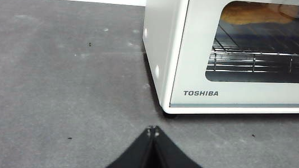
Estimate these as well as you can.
[INFO] the oven at [174, 32] left/right from fingers (cm): right 1.9
[INFO] the oven at [174, 32] offset from the fingertips along pointing direction (cm): 13.7
[INFO] Gripper-view vertical move to the oven at [174, 32]: up
